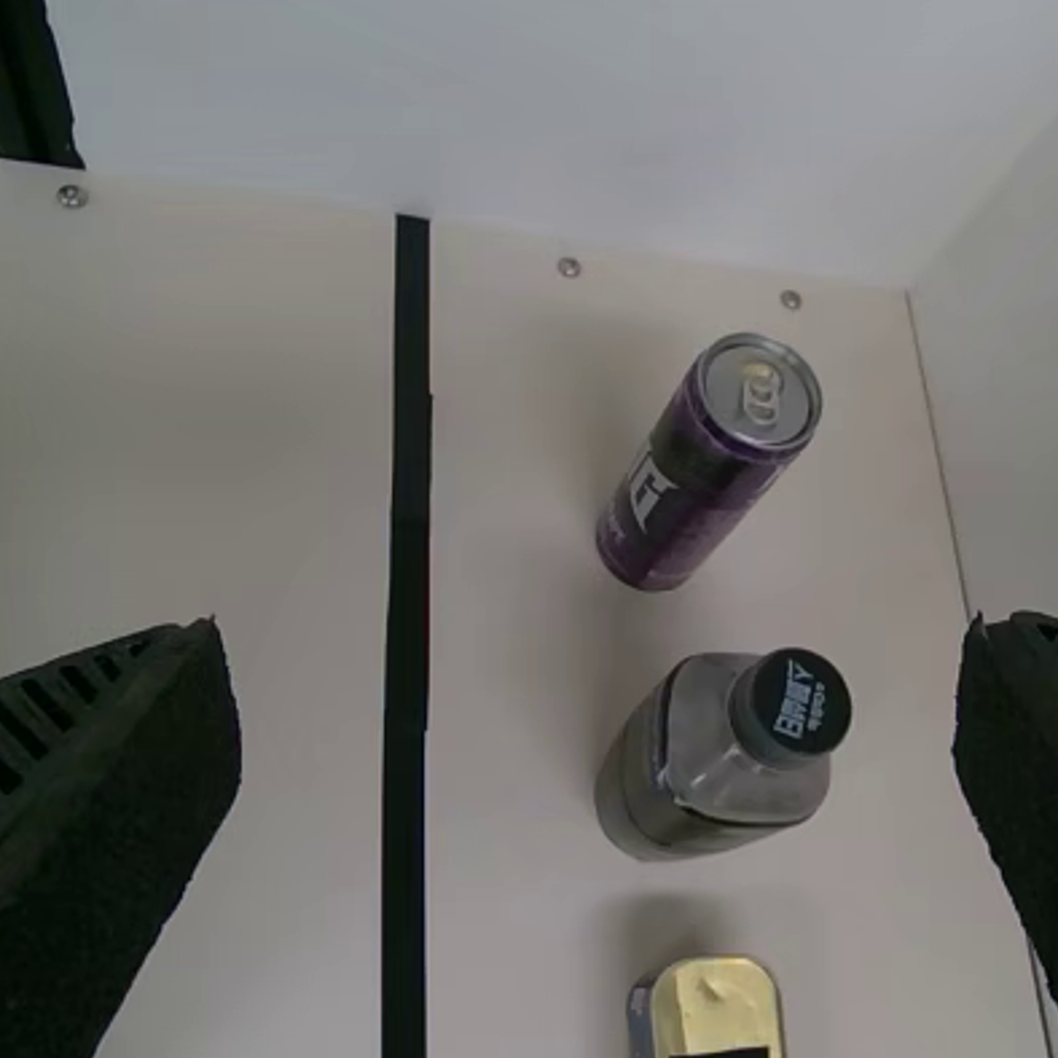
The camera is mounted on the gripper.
width across the purple energy-drink can (centimeters): 5.1
the bottle located at (715, 766) distance from lens (centimeters): 37.9
